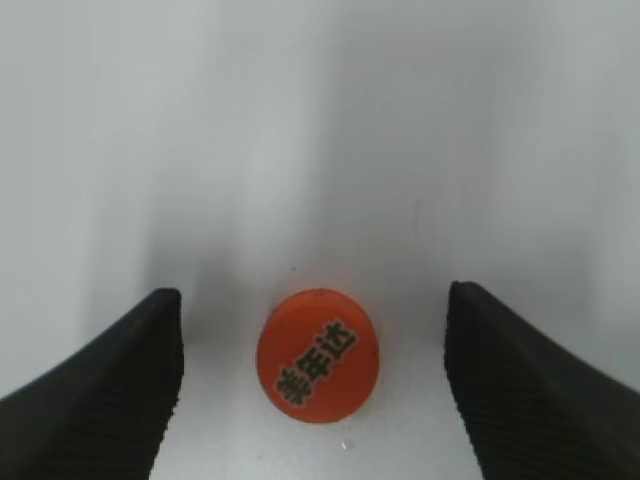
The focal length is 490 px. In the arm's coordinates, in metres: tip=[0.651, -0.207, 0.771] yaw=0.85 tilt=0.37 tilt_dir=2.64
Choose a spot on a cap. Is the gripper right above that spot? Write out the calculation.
Cap: pixel (317, 355)
Where the gripper would land: (317, 324)
Offset right in the picture ≈ 0.000 m
Offset up in the picture ≈ -0.004 m
Picture right, in the arm's axes = (cos(yaw), sin(yaw)) = (cos(0.85), sin(0.85)) = (0.660, 0.751)
Picture up, in the arm's axes = (-sin(yaw), cos(yaw)) = (-0.751, 0.660)
Move = offset right * picture right + offset up * picture up = 0.000 * (0.660, 0.751) + (-0.004) * (-0.751, 0.660) = (0.003, -0.003) m
New position = tip + move = (0.651, -0.207) + (0.003, -0.003) = (0.654, -0.210) m
Distance to move = sqrt(0.003^2 + (-0.003)^2) = 0.004 m
Lined up (within 0.02 m)? 0.004 < 0.02, so yes
